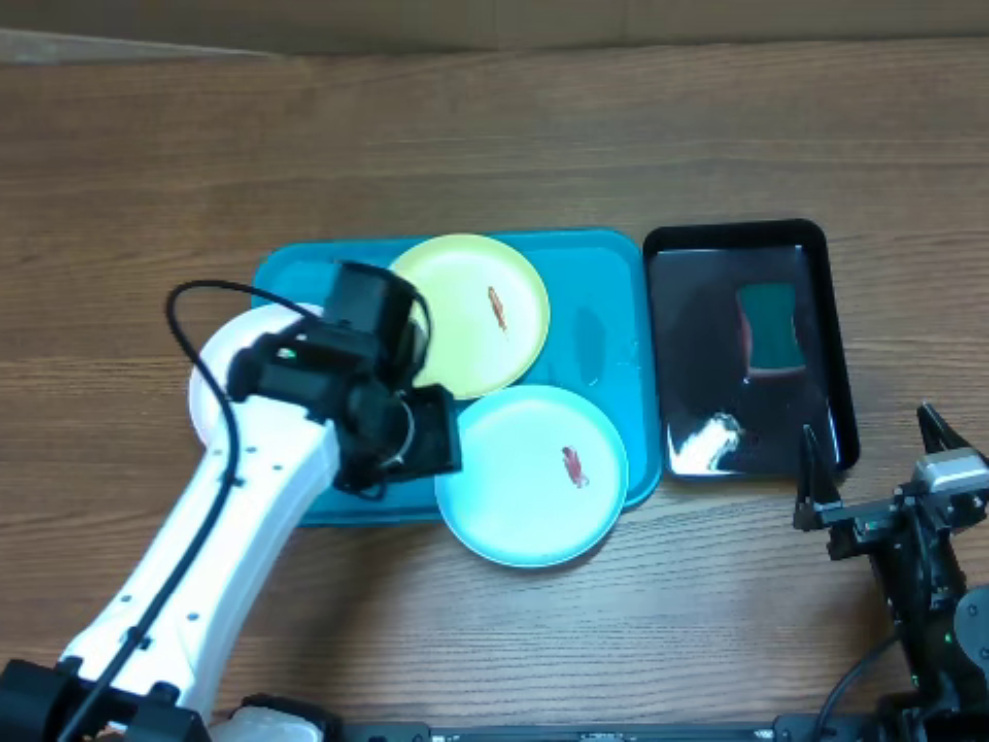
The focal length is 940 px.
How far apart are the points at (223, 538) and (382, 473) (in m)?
0.251
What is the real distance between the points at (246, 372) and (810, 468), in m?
0.419
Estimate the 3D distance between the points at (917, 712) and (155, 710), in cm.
49.5
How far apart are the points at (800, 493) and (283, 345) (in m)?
0.416
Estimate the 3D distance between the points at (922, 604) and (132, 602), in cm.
51.6
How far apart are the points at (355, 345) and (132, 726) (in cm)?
27.9
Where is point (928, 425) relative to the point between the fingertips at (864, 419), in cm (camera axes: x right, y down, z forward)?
5.0, 0.5, -0.2
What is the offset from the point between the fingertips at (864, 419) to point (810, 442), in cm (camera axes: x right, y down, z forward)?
-4.8, 1.7, -1.9
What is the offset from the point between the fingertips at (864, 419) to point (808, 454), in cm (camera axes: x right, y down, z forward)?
-5.1, 2.6, -2.4
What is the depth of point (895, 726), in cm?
69.5
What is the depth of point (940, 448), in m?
0.745
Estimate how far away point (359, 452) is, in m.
0.654
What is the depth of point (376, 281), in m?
0.626
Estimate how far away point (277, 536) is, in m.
0.512
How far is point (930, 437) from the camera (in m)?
0.745
